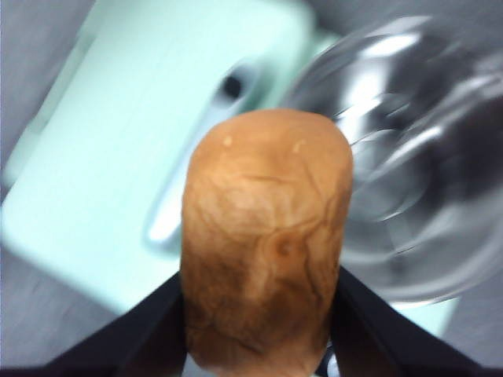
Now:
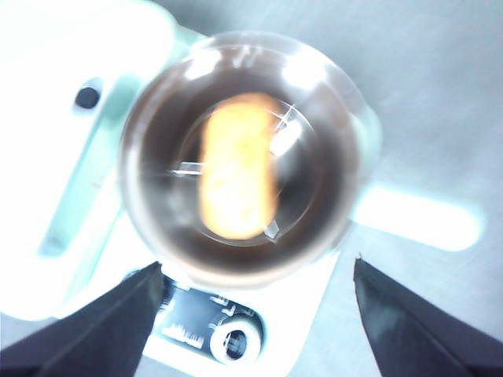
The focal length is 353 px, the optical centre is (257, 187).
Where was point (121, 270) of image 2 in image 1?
hidden
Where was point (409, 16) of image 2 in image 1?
out of view
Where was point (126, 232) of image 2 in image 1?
hidden
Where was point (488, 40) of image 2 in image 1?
out of view
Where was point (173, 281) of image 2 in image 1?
hidden
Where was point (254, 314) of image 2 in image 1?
hidden
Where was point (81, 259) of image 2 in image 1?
hidden
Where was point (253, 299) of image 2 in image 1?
hidden
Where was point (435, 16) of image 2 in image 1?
out of view
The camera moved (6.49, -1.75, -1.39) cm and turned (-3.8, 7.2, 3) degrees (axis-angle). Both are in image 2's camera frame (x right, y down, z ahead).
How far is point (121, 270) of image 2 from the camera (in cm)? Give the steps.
Match in image 1: hidden, so can't triangulate
Depth by eye ~ 30.1 cm
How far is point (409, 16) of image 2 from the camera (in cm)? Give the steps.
Match in image 1: out of view, so can't triangulate
Depth by eye ~ 37.5 cm
